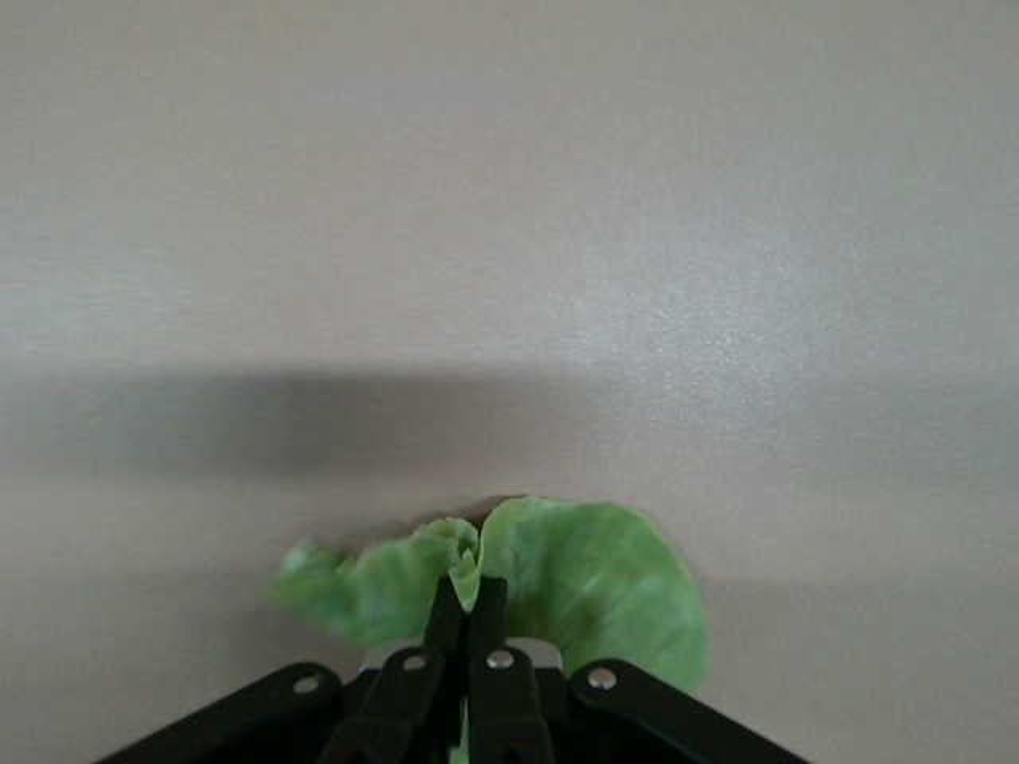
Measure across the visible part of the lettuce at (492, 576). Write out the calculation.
Real span ≈ 11.7 cm
Opposite edges: (291, 549), (701, 604)
Span in pixels = √((701 − 291)² + (604 − 549)²) = 414 px
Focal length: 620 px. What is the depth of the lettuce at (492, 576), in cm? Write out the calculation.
Distance from the camera = focal length × real span / span in pixels = 620 × 11.7 / 414 = 17.5 cm
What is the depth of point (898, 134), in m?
0.17
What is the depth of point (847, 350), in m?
0.17
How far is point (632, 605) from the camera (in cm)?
16.5
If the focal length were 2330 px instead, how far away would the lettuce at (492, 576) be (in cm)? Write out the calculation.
Distance from the camera = focal length × real span / span in pixels = 2330 × 11.7 / 414 = 65.8 cm
